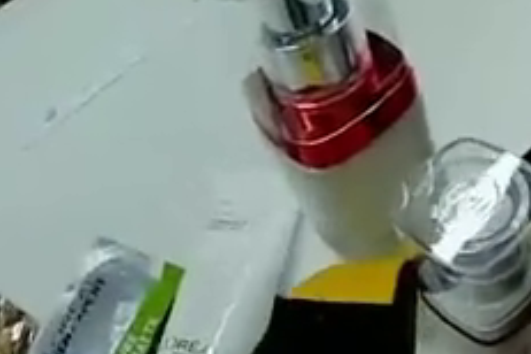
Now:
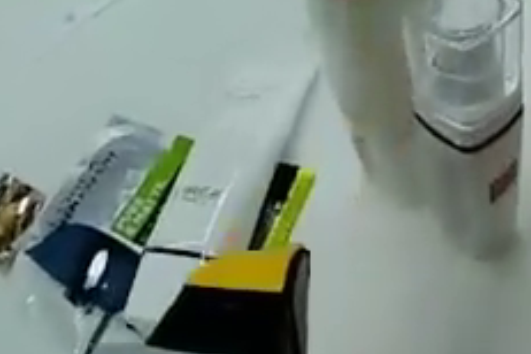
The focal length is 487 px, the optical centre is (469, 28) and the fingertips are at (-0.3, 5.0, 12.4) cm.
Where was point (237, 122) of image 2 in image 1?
[226, 253]
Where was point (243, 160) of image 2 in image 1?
[235, 298]
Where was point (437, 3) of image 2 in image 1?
[437, 187]
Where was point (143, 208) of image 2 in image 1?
[138, 346]
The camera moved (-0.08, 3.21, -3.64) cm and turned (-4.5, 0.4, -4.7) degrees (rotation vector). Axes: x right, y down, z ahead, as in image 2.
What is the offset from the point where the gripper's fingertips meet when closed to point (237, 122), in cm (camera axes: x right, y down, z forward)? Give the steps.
Match in image 1: (226, 253)
Lens distortion: too large to triangulate
Depth ≈ 23.4 cm
Right of the camera ≈ -12.3 cm
Down from the camera ≈ 5.0 cm
Offset = (right, down, depth) - fingertips = (-12.3, 5.0, 23.4) - (-0.3, 5.0, 12.4) = (-12.0, 0.0, 11.0) cm
Between the fingers? no
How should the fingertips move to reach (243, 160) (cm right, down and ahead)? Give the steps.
Match in image 1: (235, 298)
Lens distortion: too large to triangulate
Depth ≈ 20.8 cm
Right of the camera ≈ -10.8 cm
Down from the camera ≈ 6.3 cm
Offset = (right, down, depth) - fingertips = (-10.8, 6.3, 20.8) - (-0.3, 5.0, 12.4) = (-10.5, 1.3, 8.4) cm
Between the fingers? no
